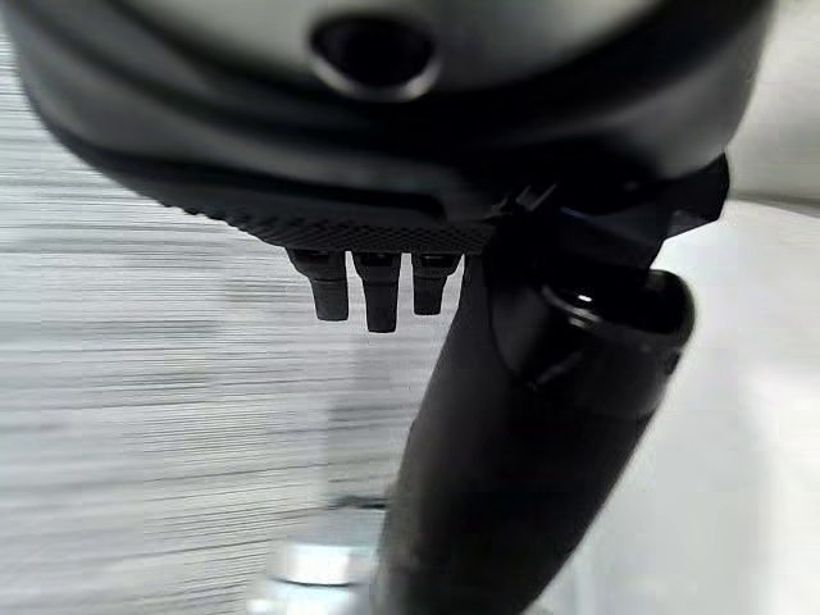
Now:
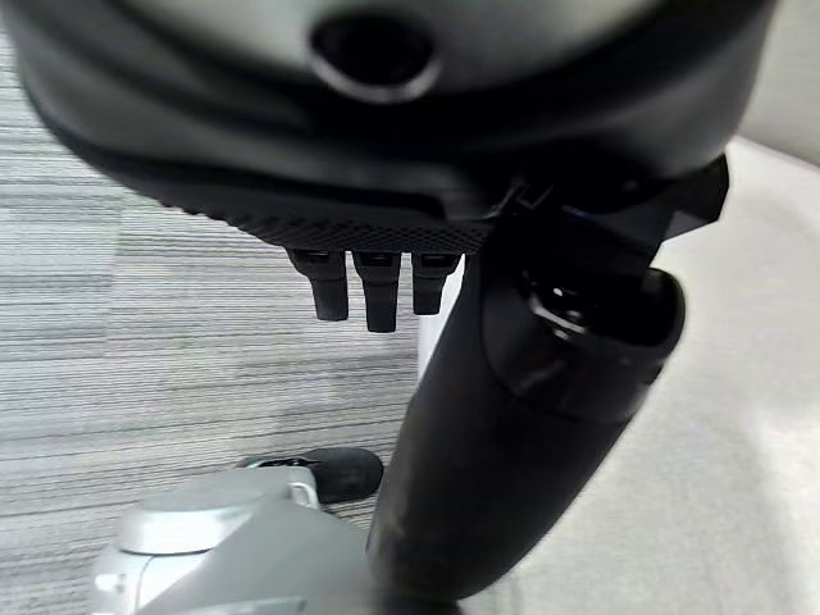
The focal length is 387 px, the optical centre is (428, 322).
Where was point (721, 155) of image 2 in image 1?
on the gripper
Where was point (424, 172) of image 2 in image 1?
on the gripper
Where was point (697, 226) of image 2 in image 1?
on the gripper
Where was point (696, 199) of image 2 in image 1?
on the gripper
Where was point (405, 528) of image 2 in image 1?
on the gripper
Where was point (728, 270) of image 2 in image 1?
out of view
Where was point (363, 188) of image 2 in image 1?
on the gripper
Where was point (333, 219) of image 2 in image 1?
on the gripper
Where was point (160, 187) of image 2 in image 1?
on the gripper
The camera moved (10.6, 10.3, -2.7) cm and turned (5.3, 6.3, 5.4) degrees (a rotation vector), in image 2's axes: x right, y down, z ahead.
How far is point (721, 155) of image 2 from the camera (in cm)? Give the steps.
In image 1: it moves with the camera, so can't triangulate
Depth ≈ 7.3 cm
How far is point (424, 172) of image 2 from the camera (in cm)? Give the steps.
In image 1: it moves with the camera, so can't triangulate
Depth ≈ 6.2 cm
